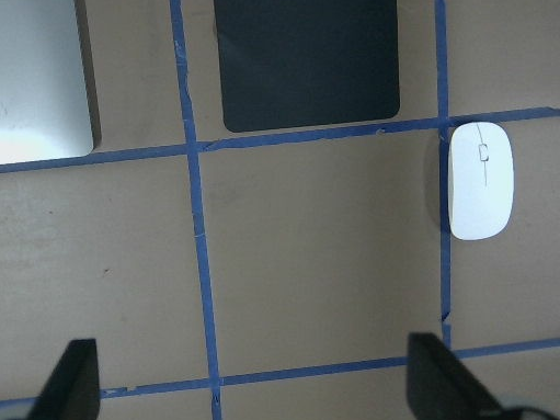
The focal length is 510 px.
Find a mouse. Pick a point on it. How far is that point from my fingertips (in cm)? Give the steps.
Where the fingertips would meet: pixel (249, 347), depth ≈ 16.0 cm
Mouse: pixel (480, 158), depth ≈ 48.0 cm
Forward = object depth − fingertip depth = 48.0 − 16.0 = 32.0 cm
Right of the fingertips ≈ 24.2 cm
Down from the fingertips ≈ -6.2 cm
Straight-line distance = √(forward² + right² + down²) = √(32.0² + 24.2² + (-6.2)²) = 40.6 cm
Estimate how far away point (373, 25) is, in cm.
46.1
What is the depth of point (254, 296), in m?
0.51
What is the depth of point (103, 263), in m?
0.49
